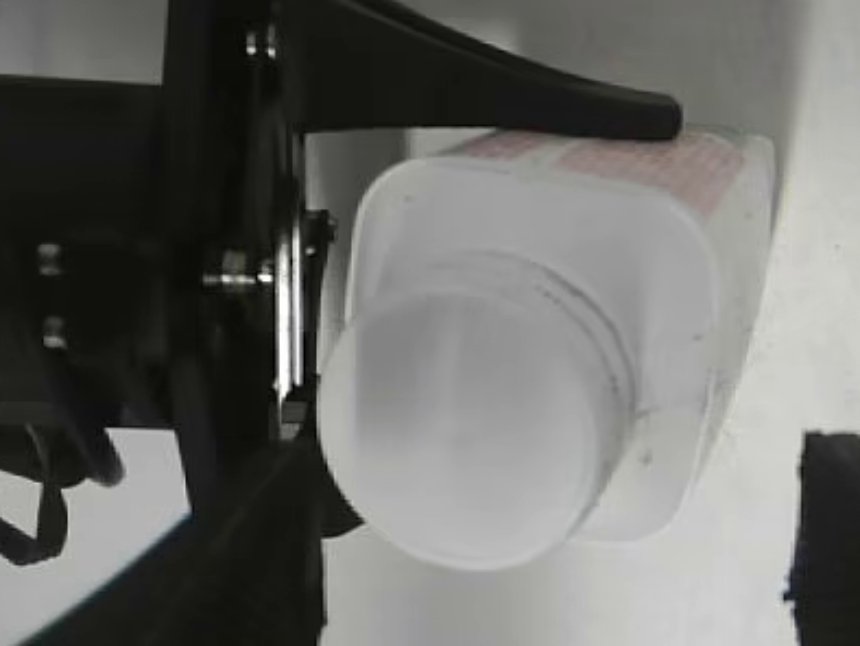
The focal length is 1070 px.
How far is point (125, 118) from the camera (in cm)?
17.9
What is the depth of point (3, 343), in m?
0.178
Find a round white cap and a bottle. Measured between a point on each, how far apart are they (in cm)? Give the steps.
Round white cap: pixel (474, 396), depth ≈ 13.0 cm
Bottle: pixel (538, 354), depth ≈ 12.8 cm
Gap across the image ≈ 0.9 cm
Depth gap = 13.0 − 12.8 = 0.2 cm
Straight-line distance = √(gap across the image² + depth gap²) = √(0.9² + 0.2²) = 0.9 cm
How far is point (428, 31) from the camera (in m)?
0.192
